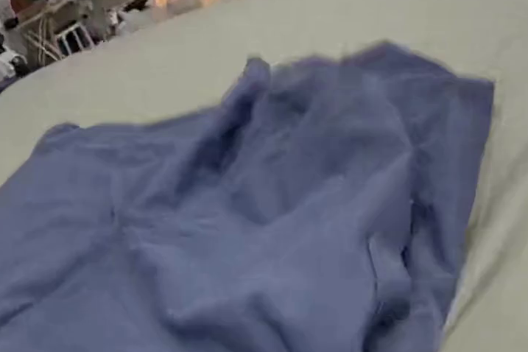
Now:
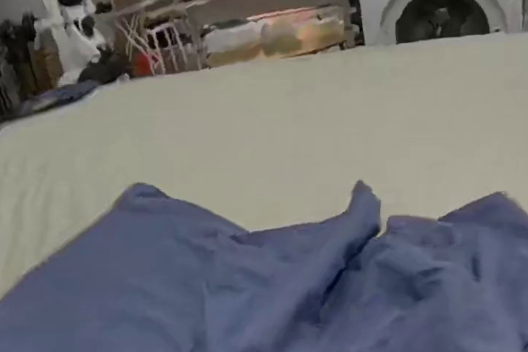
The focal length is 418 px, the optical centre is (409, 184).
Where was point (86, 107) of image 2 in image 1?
[3, 96]
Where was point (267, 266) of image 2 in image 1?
[168, 138]
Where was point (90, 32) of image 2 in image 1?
[0, 49]
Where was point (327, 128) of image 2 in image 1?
[227, 44]
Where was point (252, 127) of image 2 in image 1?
[158, 62]
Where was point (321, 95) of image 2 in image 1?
[222, 25]
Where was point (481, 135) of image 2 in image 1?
[371, 17]
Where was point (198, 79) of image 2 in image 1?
[107, 46]
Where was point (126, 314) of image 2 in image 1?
[44, 220]
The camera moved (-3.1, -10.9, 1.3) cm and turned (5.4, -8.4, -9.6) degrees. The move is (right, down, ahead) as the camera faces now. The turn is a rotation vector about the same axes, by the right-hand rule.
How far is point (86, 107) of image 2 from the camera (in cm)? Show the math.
Same point in image 1: (3, 96)
Lens distortion: too large to triangulate
Estimated depth ≈ 91.0 cm
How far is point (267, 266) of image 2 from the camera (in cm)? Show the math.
Same point in image 1: (168, 138)
Lens distortion: too large to triangulate
Estimated depth ≈ 34.2 cm
